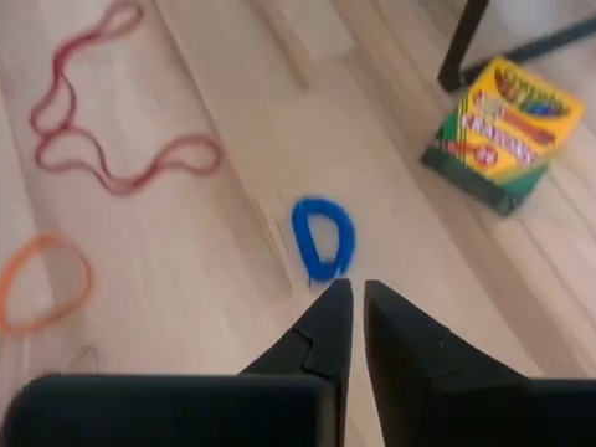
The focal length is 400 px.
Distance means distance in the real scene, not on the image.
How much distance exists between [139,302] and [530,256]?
0.256 metres

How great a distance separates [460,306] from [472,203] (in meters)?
0.074

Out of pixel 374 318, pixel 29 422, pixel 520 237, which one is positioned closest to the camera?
pixel 29 422

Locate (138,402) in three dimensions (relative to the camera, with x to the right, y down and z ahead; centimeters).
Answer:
(-1.3, 1.5, 3.5)

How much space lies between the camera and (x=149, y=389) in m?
0.035

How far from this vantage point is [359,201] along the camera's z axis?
27.8cm

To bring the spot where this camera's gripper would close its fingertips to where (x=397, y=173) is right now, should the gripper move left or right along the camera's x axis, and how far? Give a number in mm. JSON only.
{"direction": "right", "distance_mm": 54}

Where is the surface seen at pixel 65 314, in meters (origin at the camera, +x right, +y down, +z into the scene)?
(-0.145, 0.057, 0.260)

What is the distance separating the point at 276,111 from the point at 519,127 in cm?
17.4

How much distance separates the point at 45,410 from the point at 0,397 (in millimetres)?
271

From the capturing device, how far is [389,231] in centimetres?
26.9

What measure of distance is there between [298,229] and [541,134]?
17.6 cm

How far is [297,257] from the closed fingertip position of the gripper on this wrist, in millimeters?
158

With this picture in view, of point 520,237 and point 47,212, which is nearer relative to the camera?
point 520,237

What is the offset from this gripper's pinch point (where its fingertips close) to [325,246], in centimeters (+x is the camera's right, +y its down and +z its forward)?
(0.1, -0.4, 15.9)

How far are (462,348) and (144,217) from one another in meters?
0.254

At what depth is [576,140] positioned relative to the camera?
0.941ft

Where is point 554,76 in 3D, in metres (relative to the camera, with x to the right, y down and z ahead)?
(0.207, -0.119, 0.310)

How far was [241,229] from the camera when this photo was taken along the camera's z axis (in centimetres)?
27.5

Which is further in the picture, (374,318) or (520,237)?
(520,237)

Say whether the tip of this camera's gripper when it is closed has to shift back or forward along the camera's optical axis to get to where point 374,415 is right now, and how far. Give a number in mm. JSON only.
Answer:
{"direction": "forward", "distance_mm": 120}

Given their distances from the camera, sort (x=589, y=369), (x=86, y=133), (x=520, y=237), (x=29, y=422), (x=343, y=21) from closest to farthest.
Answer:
(x=29, y=422) < (x=589, y=369) < (x=520, y=237) < (x=86, y=133) < (x=343, y=21)

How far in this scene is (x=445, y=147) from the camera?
0.259 m

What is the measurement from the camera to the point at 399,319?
7.7 cm

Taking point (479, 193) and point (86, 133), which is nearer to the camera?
point (479, 193)

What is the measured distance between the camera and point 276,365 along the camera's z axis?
6.2 centimetres

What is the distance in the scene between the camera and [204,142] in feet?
0.991
